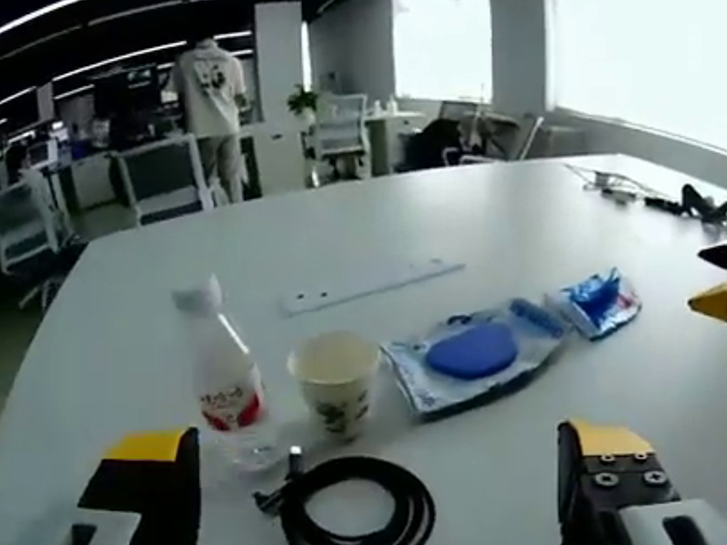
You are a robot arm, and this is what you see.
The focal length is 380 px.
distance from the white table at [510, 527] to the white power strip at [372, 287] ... 38.9 cm
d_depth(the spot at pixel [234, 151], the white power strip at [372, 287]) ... 194.8 cm
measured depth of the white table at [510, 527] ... 22.4 cm
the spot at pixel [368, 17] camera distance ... 420.0 cm
